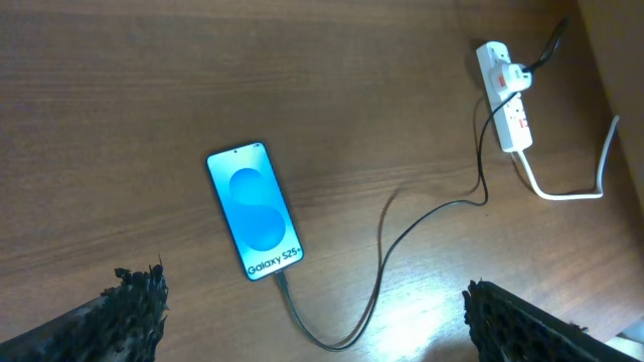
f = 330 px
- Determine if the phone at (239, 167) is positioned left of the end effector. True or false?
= true
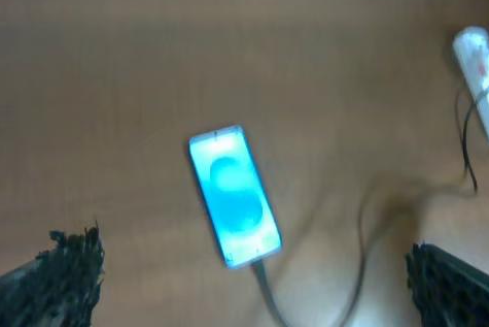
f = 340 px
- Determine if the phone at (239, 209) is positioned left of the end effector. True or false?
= true
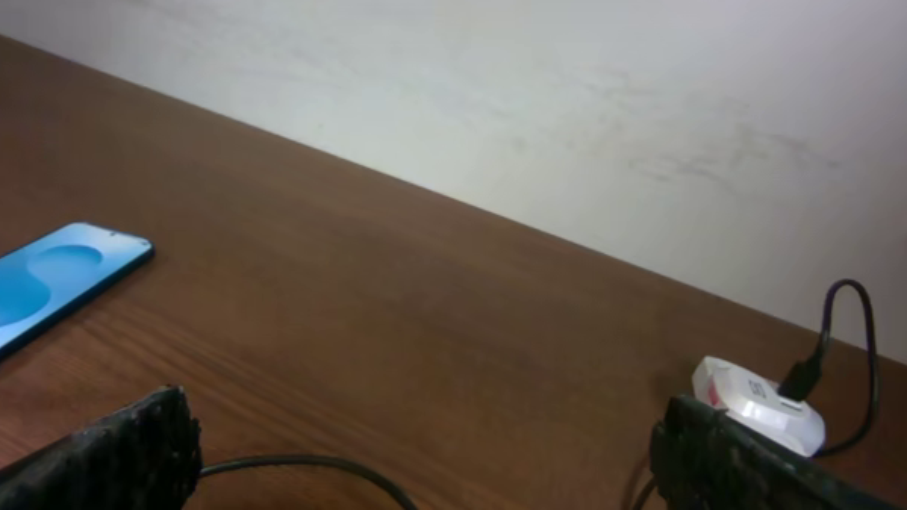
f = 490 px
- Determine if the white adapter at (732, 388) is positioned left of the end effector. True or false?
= false
